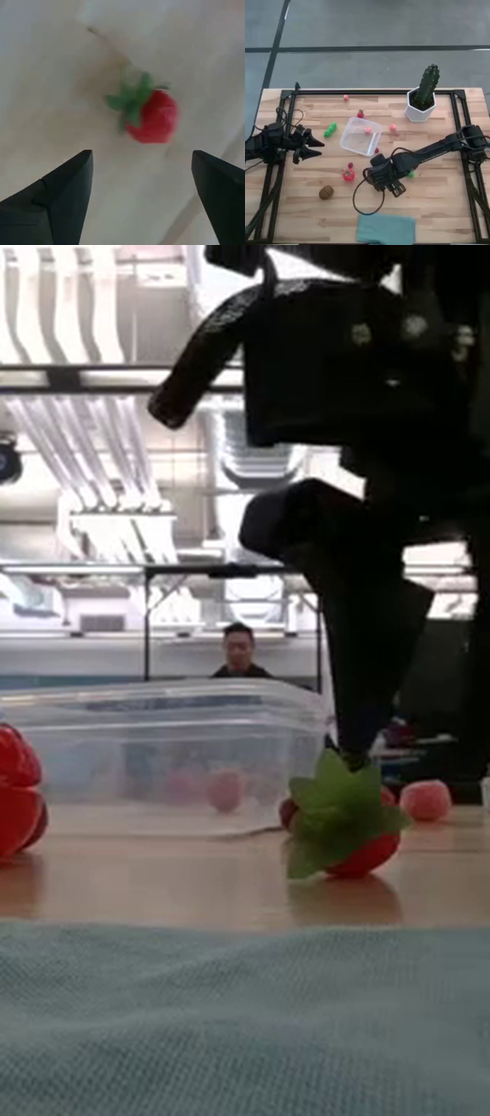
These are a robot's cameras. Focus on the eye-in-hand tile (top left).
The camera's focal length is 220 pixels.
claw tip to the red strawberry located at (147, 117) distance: 3 centimetres
